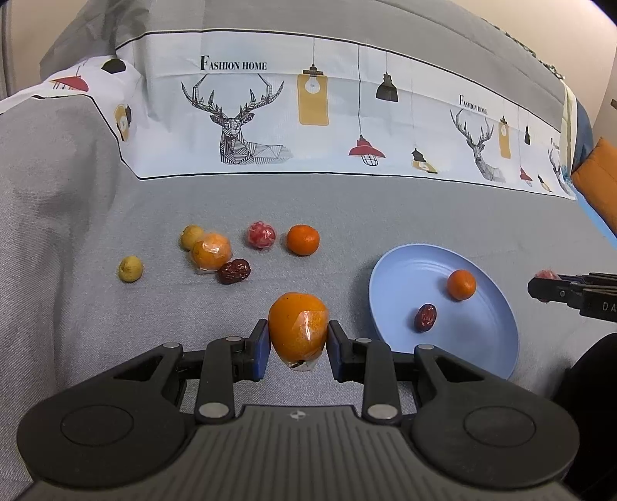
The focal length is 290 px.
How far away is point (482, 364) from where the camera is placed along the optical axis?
0.25m

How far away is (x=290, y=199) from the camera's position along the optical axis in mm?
403

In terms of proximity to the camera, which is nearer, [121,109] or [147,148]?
[121,109]

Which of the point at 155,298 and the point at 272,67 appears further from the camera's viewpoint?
the point at 272,67

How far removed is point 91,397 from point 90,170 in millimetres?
314

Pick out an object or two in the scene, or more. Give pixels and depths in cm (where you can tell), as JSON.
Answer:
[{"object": "red date", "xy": [425, 317], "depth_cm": 26.9}, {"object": "white printed band", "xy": [270, 116]}, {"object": "blue plate", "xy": [390, 278], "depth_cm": 31.3}, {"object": "orange cushion", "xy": [598, 181]}, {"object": "wrapped red fruit", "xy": [261, 234], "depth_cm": 31.2}]

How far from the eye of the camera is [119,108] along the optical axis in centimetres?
31.7

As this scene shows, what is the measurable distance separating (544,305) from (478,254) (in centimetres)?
15.1

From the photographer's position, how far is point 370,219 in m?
0.40

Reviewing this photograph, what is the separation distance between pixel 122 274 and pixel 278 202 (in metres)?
0.23

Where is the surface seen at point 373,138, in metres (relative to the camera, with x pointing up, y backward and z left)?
(0.245, -0.540, -0.150)

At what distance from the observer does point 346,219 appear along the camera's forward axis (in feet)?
1.29

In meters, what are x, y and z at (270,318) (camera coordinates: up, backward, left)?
(-0.032, -0.147, 0.015)

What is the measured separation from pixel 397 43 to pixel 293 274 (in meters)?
0.57

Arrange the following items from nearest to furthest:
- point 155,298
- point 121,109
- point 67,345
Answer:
1. point 67,345
2. point 155,298
3. point 121,109

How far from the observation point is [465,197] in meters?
0.51

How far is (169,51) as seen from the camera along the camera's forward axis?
380 millimetres

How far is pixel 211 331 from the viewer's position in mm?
245
